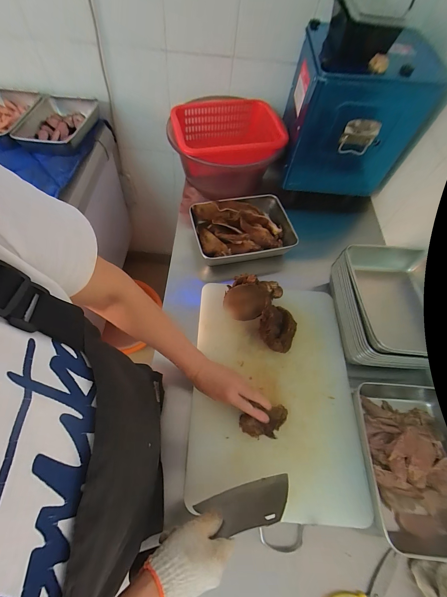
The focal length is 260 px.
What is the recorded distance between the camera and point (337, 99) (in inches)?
24.14

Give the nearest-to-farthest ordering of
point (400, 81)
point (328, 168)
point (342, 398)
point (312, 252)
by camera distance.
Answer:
point (342, 398) → point (400, 81) → point (328, 168) → point (312, 252)

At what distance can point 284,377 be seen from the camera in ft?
1.74

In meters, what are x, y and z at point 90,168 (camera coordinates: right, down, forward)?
(-0.425, -0.405, 0.800)

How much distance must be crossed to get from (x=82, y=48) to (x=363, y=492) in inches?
54.56

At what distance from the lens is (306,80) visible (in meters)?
0.67

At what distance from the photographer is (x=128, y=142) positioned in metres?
1.03

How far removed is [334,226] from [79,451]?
37.41 inches

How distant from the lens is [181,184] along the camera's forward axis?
3.795 feet

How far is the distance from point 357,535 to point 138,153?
1.32 m

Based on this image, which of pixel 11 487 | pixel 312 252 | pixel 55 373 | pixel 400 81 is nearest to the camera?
pixel 11 487

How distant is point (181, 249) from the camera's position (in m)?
0.77

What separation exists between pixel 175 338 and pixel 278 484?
0.958ft

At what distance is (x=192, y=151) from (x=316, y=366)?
617 millimetres

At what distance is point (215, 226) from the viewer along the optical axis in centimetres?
69.4

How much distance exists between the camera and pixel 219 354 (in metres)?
0.53

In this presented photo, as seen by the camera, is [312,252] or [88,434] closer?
[88,434]

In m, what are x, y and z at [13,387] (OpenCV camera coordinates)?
(-0.107, 0.045, 0.119)

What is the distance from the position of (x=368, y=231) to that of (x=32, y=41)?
4.076 feet

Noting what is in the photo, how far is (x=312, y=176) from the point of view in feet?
2.55

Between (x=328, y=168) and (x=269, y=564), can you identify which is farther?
(x=328, y=168)

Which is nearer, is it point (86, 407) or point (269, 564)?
point (86, 407)

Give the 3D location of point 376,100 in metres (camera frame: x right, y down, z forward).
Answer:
(0.327, -0.426, 0.620)
